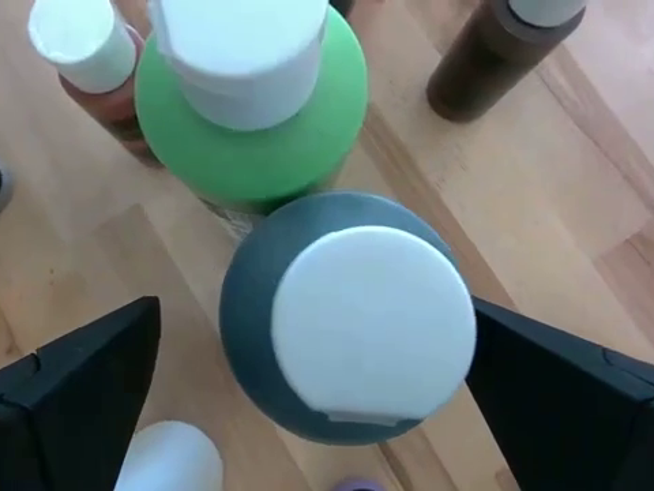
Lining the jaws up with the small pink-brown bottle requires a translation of 2.7 inches to the left and 2.6 inches up.
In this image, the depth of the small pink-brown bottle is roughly 5.2 inches.
